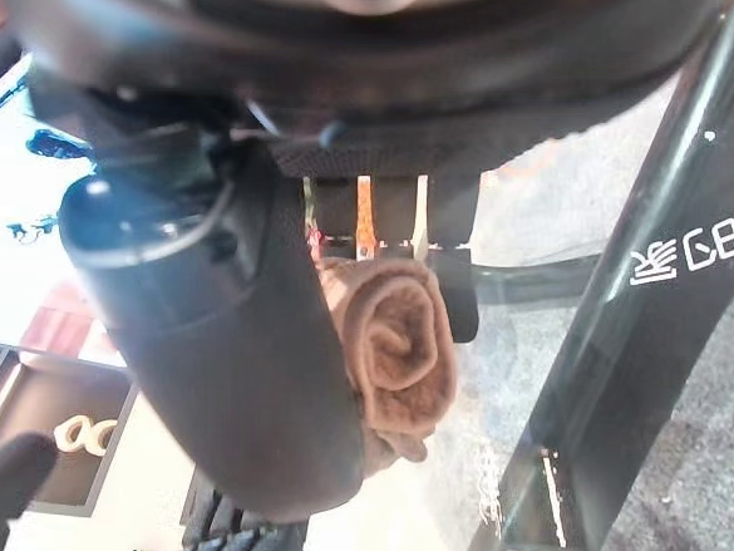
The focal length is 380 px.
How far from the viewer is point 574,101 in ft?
0.171

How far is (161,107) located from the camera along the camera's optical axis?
4.8 centimetres

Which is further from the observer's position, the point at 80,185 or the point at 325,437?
the point at 325,437

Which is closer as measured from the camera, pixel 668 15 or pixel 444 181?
pixel 668 15

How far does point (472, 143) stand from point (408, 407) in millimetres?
58

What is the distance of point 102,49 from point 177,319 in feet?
0.112

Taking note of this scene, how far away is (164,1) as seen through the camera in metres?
0.039

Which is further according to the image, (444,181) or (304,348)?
(444,181)

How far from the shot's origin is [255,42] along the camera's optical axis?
4.3 cm

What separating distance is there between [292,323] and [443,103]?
0.040 metres

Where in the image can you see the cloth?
[394, 337]

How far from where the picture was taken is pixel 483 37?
0.044 metres

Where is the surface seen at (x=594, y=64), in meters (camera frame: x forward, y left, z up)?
(0.047, -0.028, 0.026)

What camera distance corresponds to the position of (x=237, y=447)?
6.7cm

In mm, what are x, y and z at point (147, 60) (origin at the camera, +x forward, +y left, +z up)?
(44, 26, 26)

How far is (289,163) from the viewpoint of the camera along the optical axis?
0.206 feet

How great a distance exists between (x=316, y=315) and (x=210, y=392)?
21 millimetres

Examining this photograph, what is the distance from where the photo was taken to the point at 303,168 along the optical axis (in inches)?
2.58
